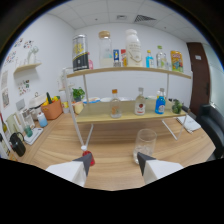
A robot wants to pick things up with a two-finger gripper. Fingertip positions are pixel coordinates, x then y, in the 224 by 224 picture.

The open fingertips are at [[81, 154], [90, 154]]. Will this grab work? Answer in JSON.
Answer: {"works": true}

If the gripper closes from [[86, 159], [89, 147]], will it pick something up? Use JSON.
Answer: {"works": true}

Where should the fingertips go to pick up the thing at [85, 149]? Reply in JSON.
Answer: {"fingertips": [[81, 153], [91, 153]]}

